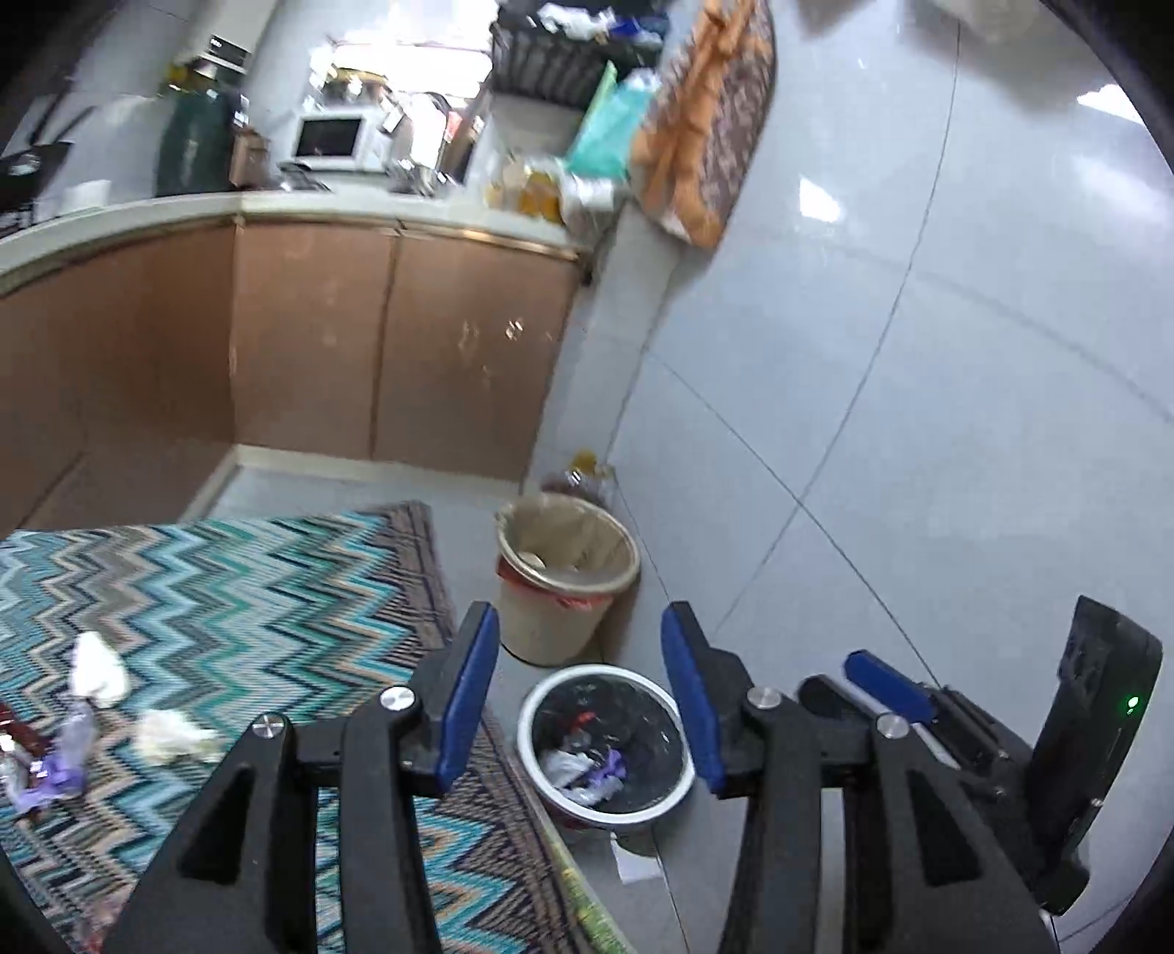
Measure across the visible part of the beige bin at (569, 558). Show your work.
True size ~ 23.8 cm
Opposite edges: (501, 580), (635, 580)
Size in the image = 635 - 501 = 134 px
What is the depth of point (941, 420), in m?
0.31
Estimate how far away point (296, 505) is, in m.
1.06
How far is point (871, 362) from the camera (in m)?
0.39
